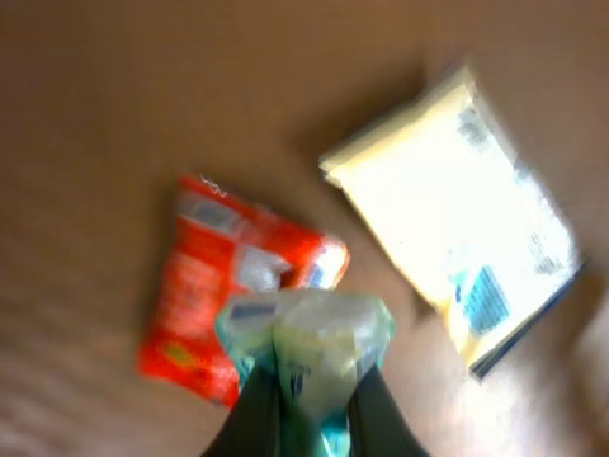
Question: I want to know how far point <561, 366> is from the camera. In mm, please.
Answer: about 402mm

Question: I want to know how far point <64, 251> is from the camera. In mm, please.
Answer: about 324mm

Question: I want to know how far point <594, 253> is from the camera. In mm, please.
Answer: about 393mm

